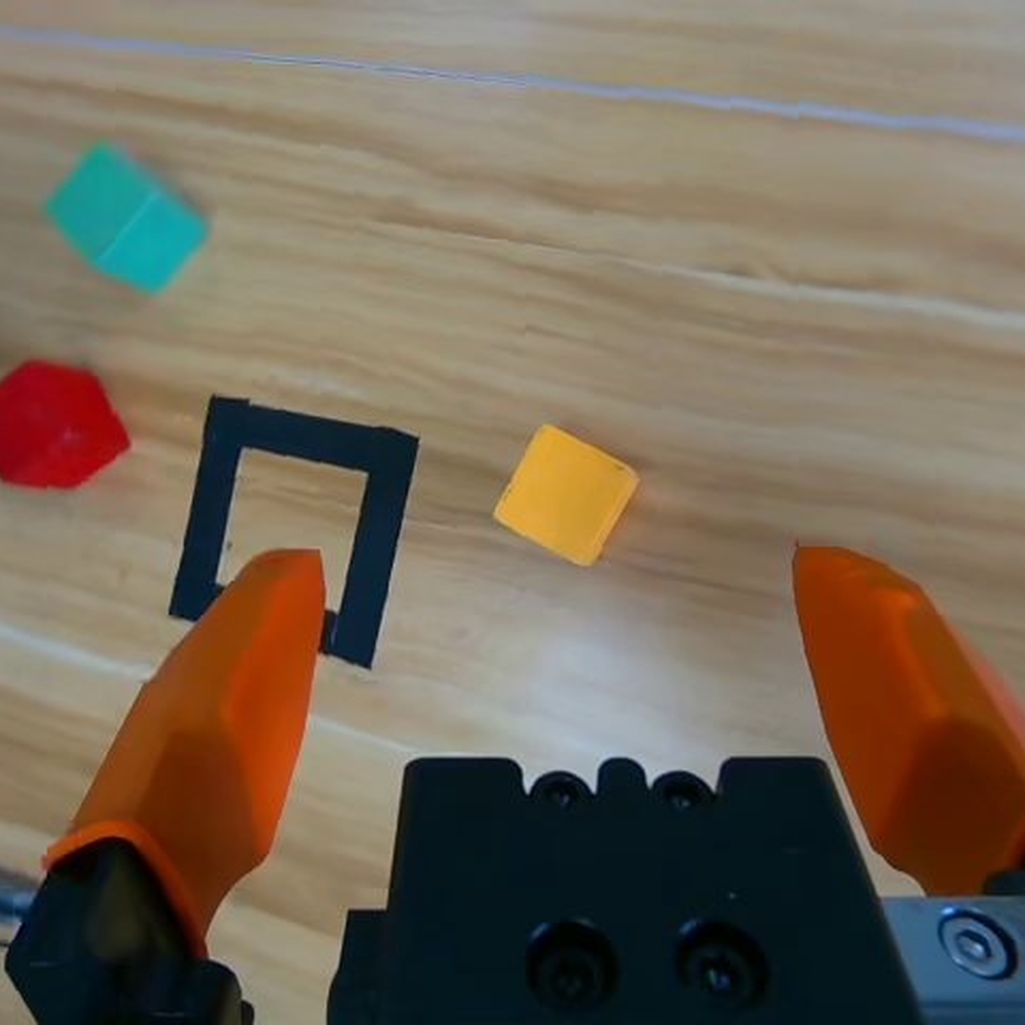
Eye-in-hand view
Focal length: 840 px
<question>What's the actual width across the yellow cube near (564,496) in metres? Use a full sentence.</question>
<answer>The width across the yellow cube near (564,496) works out to 0.041 metres.</answer>
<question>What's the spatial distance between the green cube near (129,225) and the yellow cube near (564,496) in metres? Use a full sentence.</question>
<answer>The straight-line distance between the green cube near (129,225) and the yellow cube near (564,496) is 0.214 metres.</answer>
